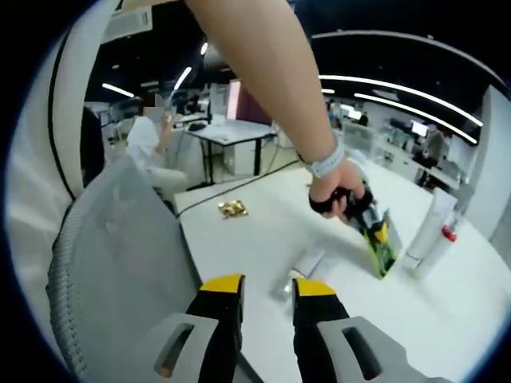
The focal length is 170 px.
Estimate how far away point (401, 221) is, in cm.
41.6
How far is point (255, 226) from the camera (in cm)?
36.8
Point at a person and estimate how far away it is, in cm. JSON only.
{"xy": [148, 136], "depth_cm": 97.2}
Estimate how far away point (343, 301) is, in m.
0.217
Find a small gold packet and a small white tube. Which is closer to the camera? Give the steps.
Small gold packet: pixel (233, 208), depth ≈ 41.8 cm
Small white tube: pixel (306, 267), depth ≈ 24.8 cm
Compare the depths: 24.8 < 41.8
Closer to the camera: small white tube
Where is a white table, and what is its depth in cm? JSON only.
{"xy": [263, 231], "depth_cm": 35.5}
